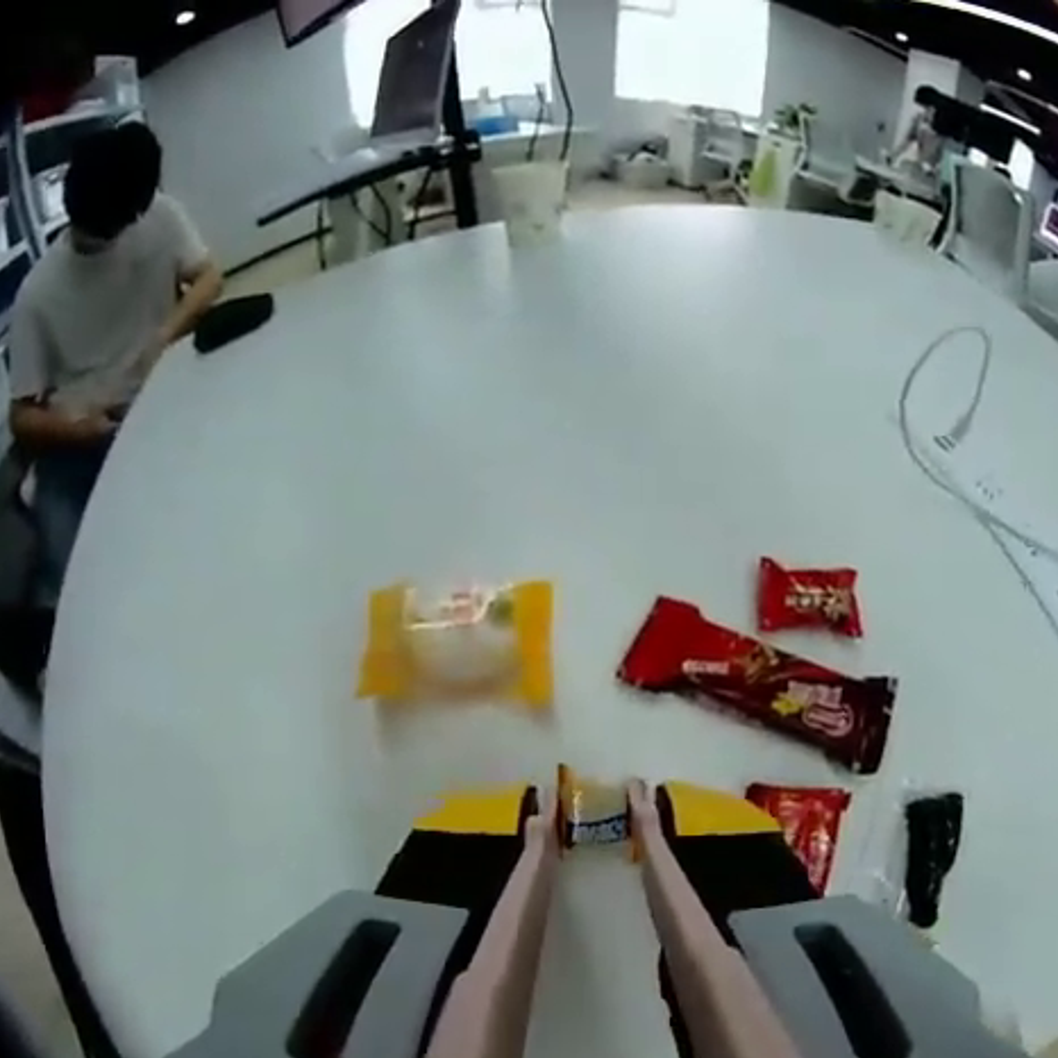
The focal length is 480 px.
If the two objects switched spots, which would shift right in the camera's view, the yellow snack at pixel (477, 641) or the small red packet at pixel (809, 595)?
the yellow snack
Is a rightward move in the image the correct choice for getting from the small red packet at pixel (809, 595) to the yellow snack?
no
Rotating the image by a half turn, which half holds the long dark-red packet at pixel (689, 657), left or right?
left
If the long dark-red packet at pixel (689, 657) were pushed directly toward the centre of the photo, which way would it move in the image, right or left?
left
